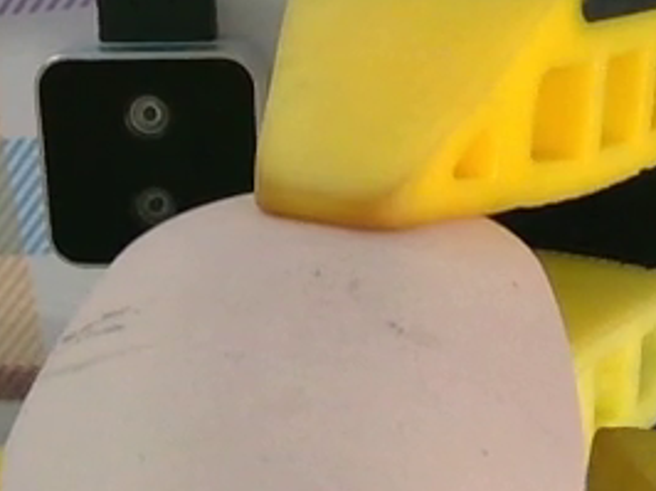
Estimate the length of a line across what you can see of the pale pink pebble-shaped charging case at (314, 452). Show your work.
Physical span ≈ 3.8 cm
Opposite edges: (6, 452), (585, 452)
Apparent span = 585 − 6 = 579 px
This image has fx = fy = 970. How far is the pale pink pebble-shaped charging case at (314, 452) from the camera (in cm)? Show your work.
Depth = focal length × physical span ÷ apparent span = 970 × 3.8 ÷ 579 = 6.4 cm
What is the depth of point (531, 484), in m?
0.061
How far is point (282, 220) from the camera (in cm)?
8.9
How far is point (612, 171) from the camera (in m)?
0.110
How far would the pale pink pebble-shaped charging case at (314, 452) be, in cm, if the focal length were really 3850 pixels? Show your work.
Depth = focal length × physical span ÷ apparent span = 3850 × 3.8 ÷ 579 = 25.3 cm
